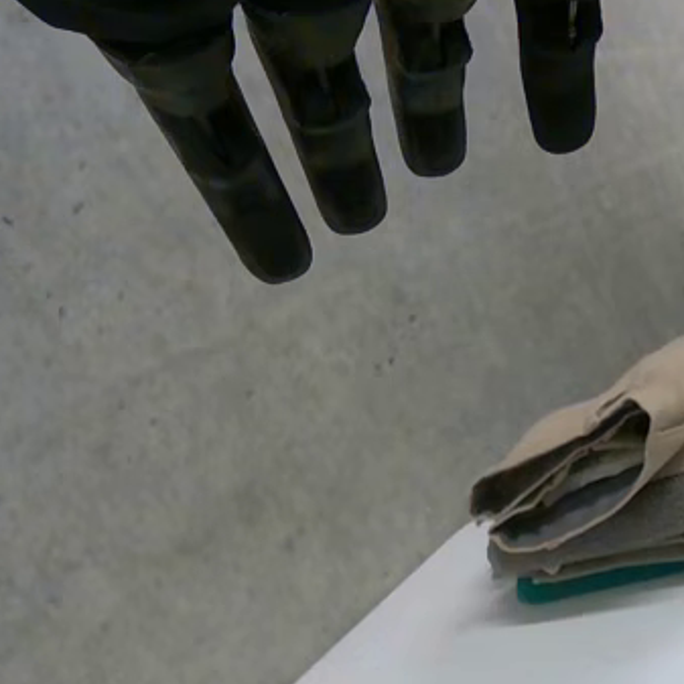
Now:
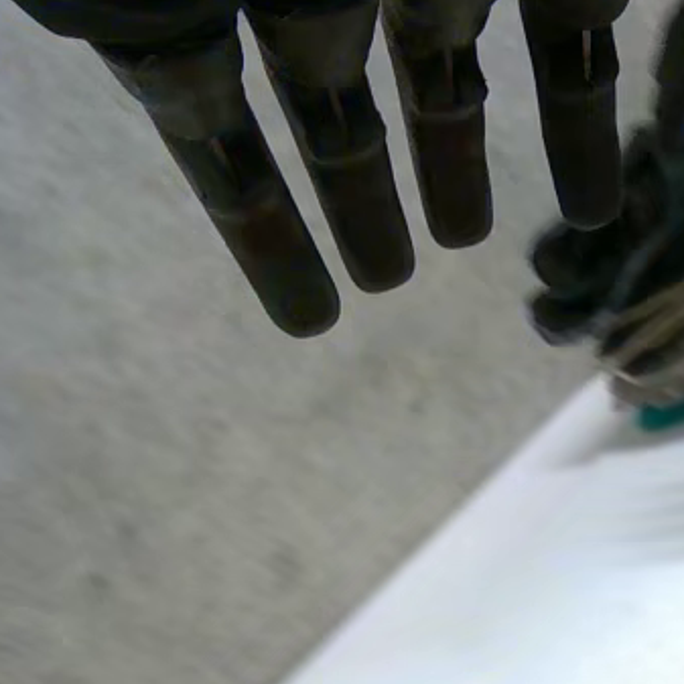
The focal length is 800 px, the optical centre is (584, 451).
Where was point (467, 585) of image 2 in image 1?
out of view
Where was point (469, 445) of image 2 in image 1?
[340, 587]
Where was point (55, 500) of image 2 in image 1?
out of view
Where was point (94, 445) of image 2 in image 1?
out of view
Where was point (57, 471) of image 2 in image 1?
out of view
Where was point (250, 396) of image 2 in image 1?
[109, 534]
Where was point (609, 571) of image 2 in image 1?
out of view
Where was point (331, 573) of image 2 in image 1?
out of view
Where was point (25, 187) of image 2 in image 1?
out of view
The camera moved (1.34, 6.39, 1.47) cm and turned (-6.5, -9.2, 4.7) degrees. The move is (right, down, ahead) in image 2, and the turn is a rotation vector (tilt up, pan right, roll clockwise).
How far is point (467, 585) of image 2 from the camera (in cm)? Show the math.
Match in image 1: out of view, so can't triangulate
Estimated depth ≈ 58.9 cm
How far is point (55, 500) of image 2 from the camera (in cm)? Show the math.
Match in image 1: out of view, so can't triangulate
Estimated depth ≈ 55.0 cm
